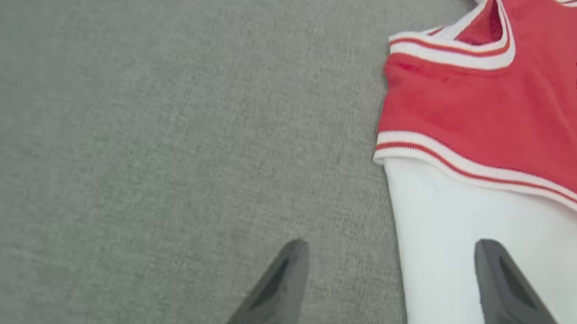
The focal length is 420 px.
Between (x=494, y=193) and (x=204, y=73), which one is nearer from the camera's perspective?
(x=494, y=193)

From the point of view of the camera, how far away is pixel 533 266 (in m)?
0.160

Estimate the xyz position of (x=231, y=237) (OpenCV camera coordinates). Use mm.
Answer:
(-21, 29, 166)

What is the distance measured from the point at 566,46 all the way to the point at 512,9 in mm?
49

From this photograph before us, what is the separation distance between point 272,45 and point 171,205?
99mm

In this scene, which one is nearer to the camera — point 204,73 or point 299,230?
point 299,230

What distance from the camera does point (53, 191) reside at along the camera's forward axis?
0.555 feet

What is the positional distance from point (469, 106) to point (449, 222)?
0.234ft

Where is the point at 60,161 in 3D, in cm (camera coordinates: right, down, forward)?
(-8.1, 0.1, 17.6)

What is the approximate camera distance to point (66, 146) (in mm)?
179

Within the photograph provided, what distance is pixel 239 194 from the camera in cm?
17.6

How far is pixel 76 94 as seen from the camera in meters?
0.193

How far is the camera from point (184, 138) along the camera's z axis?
18.6 centimetres

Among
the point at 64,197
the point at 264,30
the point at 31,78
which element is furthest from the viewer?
the point at 264,30

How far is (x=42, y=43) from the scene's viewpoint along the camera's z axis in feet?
0.676

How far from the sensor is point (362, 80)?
0.718 feet

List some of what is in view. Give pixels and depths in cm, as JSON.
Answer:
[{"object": "jersey", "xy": [526, 117], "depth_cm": 21.4}]

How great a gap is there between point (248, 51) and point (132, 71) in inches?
2.05
